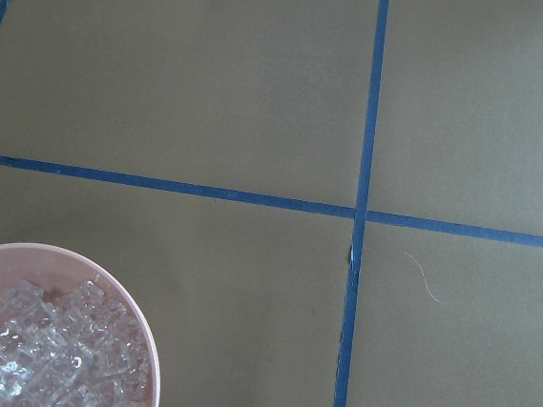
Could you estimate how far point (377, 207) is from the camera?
413 mm

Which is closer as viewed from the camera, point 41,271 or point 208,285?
point 41,271

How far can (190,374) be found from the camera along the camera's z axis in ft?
1.234

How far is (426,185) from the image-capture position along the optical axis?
16.45 inches

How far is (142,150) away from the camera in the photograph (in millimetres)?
425

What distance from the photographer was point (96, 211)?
411mm

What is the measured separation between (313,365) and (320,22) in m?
0.339

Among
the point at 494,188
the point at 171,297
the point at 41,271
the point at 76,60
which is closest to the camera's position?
the point at 41,271

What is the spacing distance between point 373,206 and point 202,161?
0.549 ft

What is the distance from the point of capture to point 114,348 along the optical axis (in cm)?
34.4

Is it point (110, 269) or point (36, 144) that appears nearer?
point (110, 269)

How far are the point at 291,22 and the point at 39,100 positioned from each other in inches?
10.61

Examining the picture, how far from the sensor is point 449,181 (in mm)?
419

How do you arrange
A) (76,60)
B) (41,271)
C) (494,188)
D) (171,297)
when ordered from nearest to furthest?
(41,271)
(171,297)
(494,188)
(76,60)

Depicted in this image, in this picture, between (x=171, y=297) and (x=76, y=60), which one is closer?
(x=171, y=297)

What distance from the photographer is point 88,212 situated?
0.410 meters

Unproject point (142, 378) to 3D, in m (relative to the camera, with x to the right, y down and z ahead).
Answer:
(-0.099, 0.135, 0.339)

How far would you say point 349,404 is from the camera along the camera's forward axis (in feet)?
1.220

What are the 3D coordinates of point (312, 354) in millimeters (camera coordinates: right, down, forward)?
(35, 129, 381)

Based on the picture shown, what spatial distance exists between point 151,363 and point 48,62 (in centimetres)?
33.0

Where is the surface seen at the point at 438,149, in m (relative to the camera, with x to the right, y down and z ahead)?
(0.161, -0.053, 0.427)

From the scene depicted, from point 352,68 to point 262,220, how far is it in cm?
18.3

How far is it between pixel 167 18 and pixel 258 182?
0.675 ft
